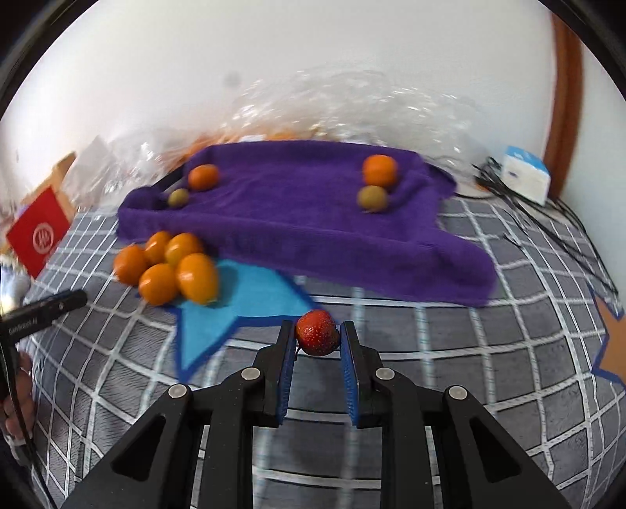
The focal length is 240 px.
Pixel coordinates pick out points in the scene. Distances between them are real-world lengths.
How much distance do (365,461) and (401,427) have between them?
60 millimetres

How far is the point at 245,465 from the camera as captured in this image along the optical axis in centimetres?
4.2

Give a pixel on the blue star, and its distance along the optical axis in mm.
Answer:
[239, 309], 159 mm

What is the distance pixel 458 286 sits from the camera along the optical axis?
0.146m

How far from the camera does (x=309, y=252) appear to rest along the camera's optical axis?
164 millimetres

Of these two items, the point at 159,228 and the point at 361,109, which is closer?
the point at 159,228

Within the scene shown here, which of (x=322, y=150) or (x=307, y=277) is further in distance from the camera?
(x=322, y=150)

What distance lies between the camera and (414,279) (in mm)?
149

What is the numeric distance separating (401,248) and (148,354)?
185 millimetres

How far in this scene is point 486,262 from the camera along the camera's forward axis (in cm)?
14.0

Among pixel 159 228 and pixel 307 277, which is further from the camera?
pixel 159 228

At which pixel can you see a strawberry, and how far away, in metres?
(316, 333), 0.106 metres

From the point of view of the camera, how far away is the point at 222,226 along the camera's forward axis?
0.568 feet

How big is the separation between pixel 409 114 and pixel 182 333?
0.412 m

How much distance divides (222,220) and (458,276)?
0.576 ft

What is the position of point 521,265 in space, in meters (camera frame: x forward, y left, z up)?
(0.160, -0.184, 0.001)

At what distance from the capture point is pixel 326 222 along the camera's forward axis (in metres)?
0.215

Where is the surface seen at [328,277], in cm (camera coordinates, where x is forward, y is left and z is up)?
(17.0, -0.8, -0.8)

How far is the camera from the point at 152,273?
0.501 ft
